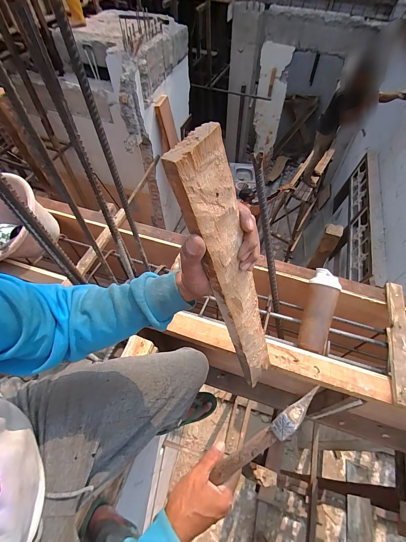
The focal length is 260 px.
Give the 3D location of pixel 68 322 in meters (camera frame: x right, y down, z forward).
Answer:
(-0.180, 0.069, 0.363)

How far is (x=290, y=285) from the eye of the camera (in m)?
0.745

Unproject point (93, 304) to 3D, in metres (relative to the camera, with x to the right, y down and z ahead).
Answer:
(-0.150, 0.047, 0.369)

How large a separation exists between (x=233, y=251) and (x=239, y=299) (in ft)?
0.271

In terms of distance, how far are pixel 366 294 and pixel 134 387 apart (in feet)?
2.137

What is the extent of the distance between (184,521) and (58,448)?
0.806 feet

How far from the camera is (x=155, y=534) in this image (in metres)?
0.323

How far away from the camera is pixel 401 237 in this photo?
2.055 m

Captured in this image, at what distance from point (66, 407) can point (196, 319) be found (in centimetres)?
32.9

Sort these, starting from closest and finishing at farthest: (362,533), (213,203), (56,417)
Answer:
(213,203) < (56,417) < (362,533)

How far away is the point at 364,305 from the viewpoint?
732 millimetres

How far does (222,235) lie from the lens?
0.261m

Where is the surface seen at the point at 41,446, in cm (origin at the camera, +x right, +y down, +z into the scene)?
(-25.9, 28.4, 43.7)

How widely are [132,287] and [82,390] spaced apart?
27.3cm

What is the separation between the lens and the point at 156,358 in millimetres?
570

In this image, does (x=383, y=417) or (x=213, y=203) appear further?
(x=383, y=417)

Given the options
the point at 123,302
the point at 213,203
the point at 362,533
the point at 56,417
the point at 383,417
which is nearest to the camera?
the point at 213,203

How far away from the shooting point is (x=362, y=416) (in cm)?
83.6

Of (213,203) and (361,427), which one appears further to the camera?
(361,427)

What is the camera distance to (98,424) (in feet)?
1.552

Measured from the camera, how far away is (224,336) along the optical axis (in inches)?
25.56

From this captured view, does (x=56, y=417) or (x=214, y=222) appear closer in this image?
(x=214, y=222)

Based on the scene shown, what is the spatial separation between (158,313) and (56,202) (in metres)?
0.800
